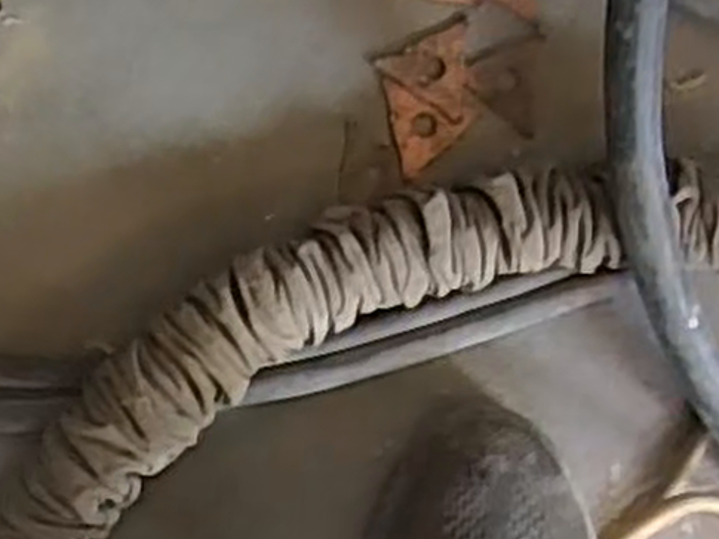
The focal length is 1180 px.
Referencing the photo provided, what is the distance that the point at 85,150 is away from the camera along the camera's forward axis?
18.43 inches

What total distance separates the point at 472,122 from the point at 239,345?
13.5 cm

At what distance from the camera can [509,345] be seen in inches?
19.71

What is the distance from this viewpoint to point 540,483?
473 mm

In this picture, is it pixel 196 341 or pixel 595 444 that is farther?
pixel 595 444

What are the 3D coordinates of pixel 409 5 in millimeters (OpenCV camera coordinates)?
(21, -108, 477)

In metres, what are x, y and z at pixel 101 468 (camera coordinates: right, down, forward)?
(-0.096, 0.074, 0.438)

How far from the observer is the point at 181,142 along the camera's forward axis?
47.4 centimetres

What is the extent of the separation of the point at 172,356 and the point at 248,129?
0.324 feet

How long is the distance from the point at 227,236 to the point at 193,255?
0.016m

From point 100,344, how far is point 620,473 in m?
0.224

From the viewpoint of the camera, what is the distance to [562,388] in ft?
1.660

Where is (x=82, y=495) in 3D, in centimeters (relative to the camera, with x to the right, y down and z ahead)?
(-10.3, 8.4, 43.9)

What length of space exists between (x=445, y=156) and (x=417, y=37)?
0.164 ft

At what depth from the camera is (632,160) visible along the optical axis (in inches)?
17.06

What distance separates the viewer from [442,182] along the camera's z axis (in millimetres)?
484

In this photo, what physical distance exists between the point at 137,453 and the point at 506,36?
0.736ft

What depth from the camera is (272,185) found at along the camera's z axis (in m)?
0.480

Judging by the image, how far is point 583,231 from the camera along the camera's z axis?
18.29 inches

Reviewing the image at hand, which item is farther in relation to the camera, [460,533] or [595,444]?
[595,444]
